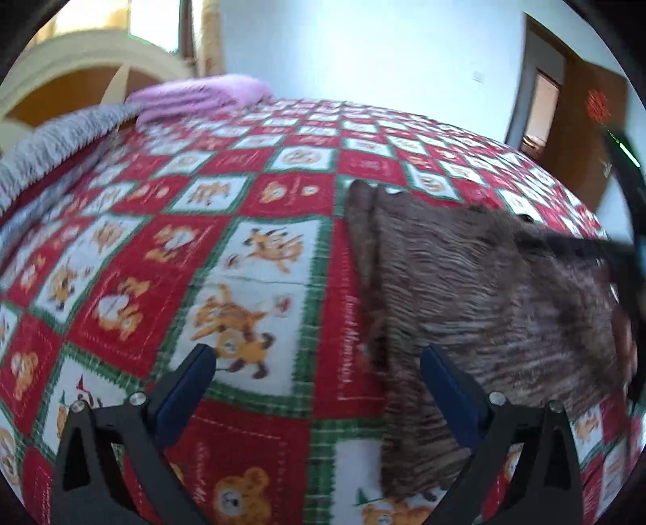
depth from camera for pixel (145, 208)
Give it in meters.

0.232m

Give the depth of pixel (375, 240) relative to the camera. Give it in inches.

7.5in

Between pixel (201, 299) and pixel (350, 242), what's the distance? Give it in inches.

4.7in

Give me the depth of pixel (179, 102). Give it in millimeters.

608mm

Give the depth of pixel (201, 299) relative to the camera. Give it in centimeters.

15.1cm

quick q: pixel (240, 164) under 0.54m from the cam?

yes

